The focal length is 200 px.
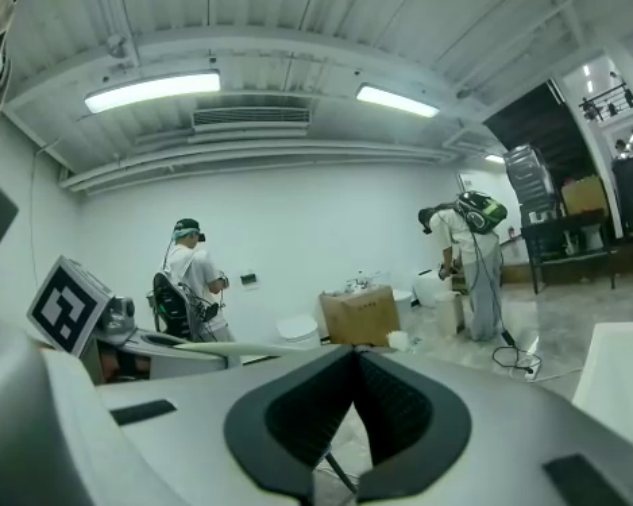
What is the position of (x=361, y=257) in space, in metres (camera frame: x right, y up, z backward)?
(0.617, -0.059, -2.786)

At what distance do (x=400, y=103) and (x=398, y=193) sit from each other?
1.575 meters

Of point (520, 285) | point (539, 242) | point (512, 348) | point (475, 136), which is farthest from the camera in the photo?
point (475, 136)

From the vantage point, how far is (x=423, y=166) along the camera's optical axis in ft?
10.922

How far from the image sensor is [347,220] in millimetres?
2799

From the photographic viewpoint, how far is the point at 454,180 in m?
3.545

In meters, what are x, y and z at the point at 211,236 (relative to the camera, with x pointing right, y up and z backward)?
(-1.271, 0.184, -2.382)

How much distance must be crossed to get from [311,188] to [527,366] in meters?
2.906

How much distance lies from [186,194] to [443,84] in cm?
330.4

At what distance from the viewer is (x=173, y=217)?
2292 mm

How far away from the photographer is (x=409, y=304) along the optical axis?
2.243 m

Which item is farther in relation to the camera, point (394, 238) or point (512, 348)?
point (394, 238)

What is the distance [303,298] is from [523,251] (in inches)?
205.65

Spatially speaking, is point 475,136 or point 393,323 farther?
point 475,136

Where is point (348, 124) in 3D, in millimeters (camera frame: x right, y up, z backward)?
(408, 1806, -2537)

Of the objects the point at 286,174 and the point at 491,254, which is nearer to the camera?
the point at 491,254

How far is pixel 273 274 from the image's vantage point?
2502 mm

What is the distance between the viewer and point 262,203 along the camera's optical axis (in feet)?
8.398

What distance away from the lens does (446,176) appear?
3486 millimetres

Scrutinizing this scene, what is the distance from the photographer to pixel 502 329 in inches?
52.21

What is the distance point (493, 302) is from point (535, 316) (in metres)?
0.622

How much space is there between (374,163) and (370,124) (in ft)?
2.113

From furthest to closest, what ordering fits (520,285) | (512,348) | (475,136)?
(475,136)
(520,285)
(512,348)
